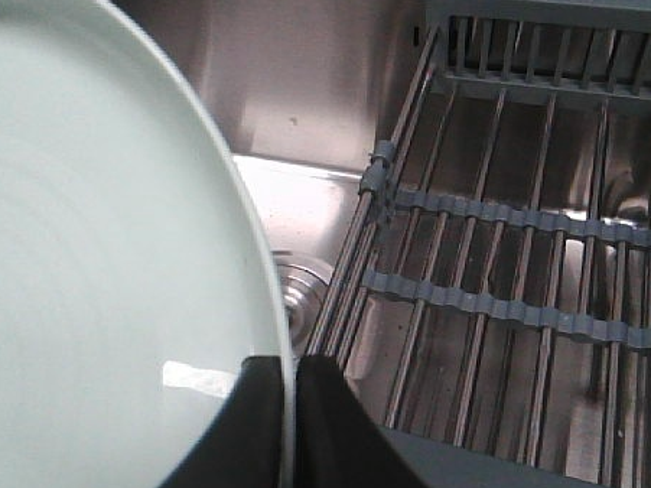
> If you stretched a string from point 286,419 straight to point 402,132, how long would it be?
~0.354 meters
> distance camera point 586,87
About 0.495 meters.
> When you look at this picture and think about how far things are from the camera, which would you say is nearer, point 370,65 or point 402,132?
Should be point 402,132.
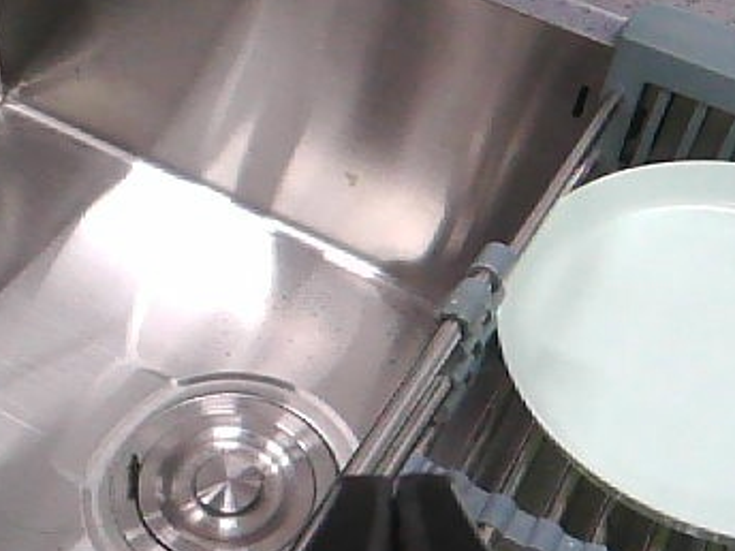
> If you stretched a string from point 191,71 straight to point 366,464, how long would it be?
~0.346 meters
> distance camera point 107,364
About 0.517 meters.
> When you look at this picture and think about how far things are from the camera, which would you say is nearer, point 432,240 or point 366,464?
Should be point 366,464.
